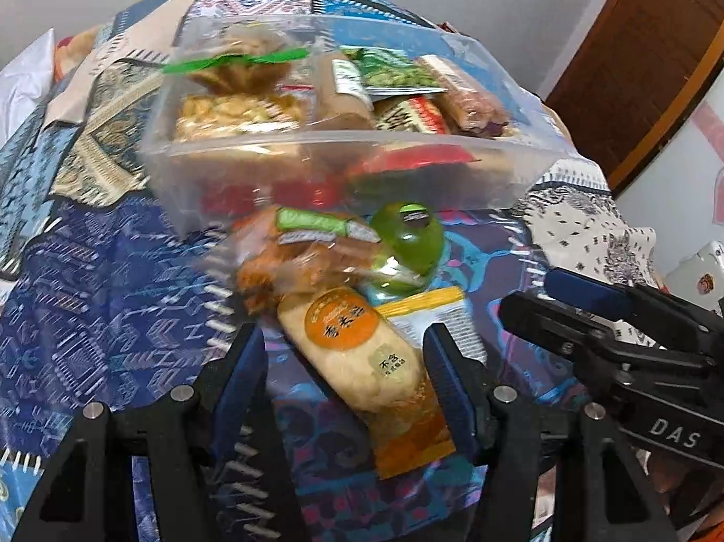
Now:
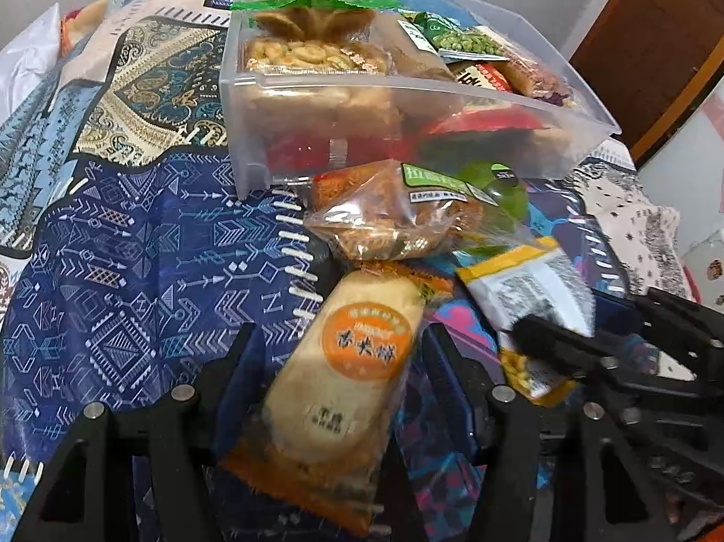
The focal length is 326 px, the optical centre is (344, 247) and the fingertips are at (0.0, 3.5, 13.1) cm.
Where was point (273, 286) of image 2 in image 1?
[195, 318]
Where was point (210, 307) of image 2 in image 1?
[145, 332]
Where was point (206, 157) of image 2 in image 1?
[155, 201]
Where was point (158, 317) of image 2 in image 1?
[107, 339]
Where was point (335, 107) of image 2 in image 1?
[251, 160]
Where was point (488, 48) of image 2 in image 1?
[423, 81]
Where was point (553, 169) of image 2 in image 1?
[500, 198]
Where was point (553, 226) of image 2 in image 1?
[489, 260]
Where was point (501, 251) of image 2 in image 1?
[412, 293]
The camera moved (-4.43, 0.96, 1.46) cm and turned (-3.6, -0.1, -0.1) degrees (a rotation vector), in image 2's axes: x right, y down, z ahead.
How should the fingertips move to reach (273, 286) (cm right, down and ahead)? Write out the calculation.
In image 1: (195, 318)
Lens distortion: too large to triangulate
Depth by eye ≈ 13.7 cm
Right of the camera = (x − centre x) × depth ÷ focal length = (273 − 344) × 13.7 ÷ 326 = -3.0 cm
Down from the camera = (y − centre y) × depth ÷ focal length = (286 − 247) × 13.7 ÷ 326 = 1.6 cm
From the fingertips = (right, down, depth) − fingertips = (-3.0, 1.6, 13.7) − (0.0, 3.5, 13.1) = (-3.0, -1.9, 0.6) cm
Between the fingers? maybe
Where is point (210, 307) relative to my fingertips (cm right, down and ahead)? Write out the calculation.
In image 1: (145, 332)
Lens distortion: too large to triangulate
Depth by eye ≈ 12.7 cm
Right of the camera ≈ -5.6 cm
Down from the camera ≈ 2.5 cm
From the fingertips = (right, down, depth) − fingertips = (-5.6, 2.5, 12.7) − (0.0, 3.5, 13.1) = (-5.6, -1.0, -0.4) cm
Between the fingers? no
